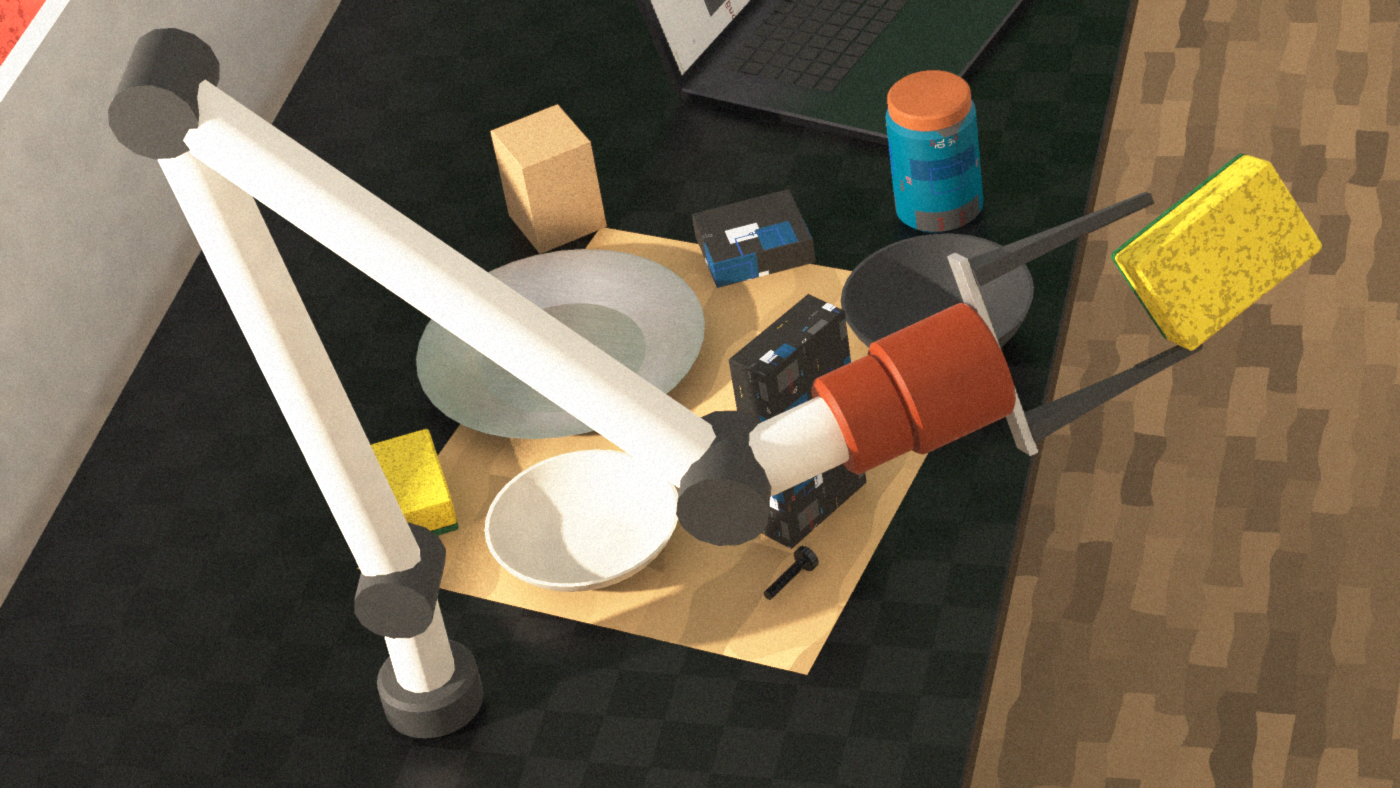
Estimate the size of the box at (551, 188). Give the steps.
Physical size ≈ 11.3 cm
Opposite edges: (535, 113), (564, 243)
Apparent size = √((564 - 535)² + (243 - 113)²) = 133 px
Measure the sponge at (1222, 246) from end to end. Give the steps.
Physical size ≈ 11.0 cm
Opposite edges: (1144, 307), (1290, 194)
Apparent size = √((1290 - 1144)² + (307 - 194)²) = 185 px
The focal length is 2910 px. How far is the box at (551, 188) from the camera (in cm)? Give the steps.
Distance = focal length × physical size / apparent size = 2910 × 11.3 / 133 = 247.2 cm
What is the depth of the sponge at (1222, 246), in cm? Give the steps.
Distance = focal length × physical size / apparent size = 2910 × 11.0 / 185 = 173.0 cm
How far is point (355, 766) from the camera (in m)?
2.040
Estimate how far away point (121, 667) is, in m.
2.146
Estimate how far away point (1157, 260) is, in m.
1.727
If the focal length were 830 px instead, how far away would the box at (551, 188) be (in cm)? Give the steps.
Distance = focal length × physical size / apparent size = 830 × 11.3 / 133 = 70.5 cm
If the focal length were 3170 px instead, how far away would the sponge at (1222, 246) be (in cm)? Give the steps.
Distance = focal length × physical size / apparent size = 3170 × 11.0 / 185 = 188.5 cm
